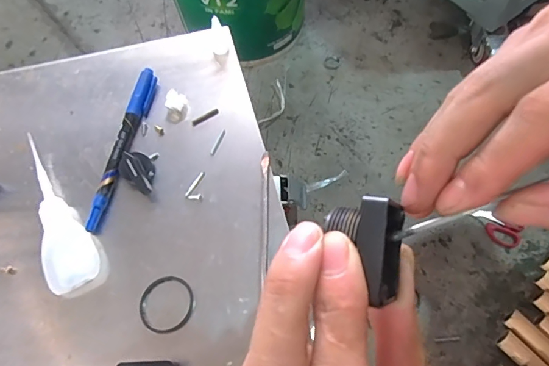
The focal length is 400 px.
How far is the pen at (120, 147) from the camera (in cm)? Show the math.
Opposite edges: (152, 70), (91, 234)
Real span across the line of sight ~ 13.4 cm
Apparent span = sqrt((152 - 91)**2 + (234 - 70)**2) = 175 px
Depth = focal length * real span / apparent span = 400 * 13.4 / 175 = 30.6 cm
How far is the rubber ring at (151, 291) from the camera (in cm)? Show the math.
Opposite edges: (167, 275), (167, 334)
Real span across the line of sight ~ 3.8 cm
Apparent span = 334 - 275 = 59 px
Depth = focal length * real span / apparent span = 400 * 3.8 / 59 = 25.8 cm
